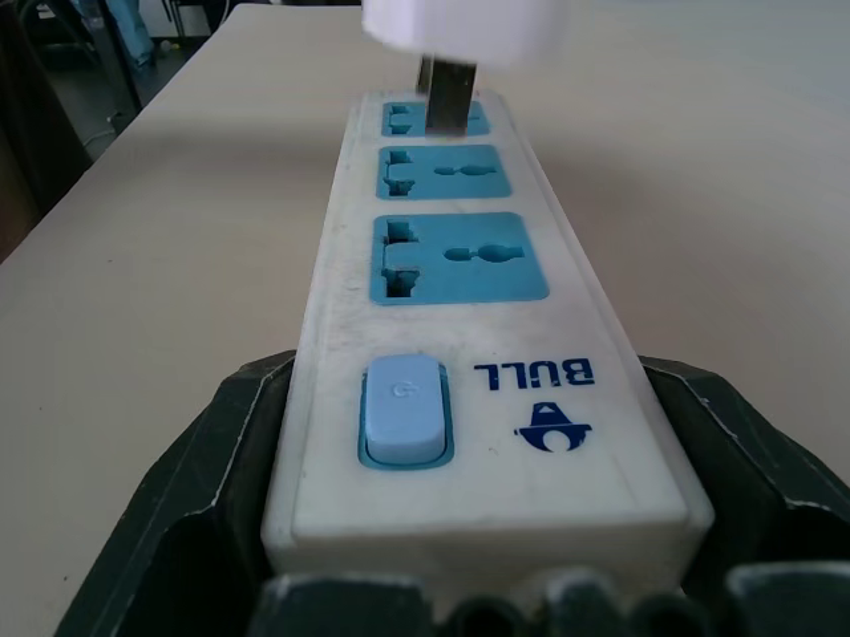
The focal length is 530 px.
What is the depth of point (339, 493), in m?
0.065
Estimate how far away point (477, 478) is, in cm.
6.7
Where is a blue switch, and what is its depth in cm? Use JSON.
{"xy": [403, 434], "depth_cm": 6.8}
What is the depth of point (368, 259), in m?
0.105
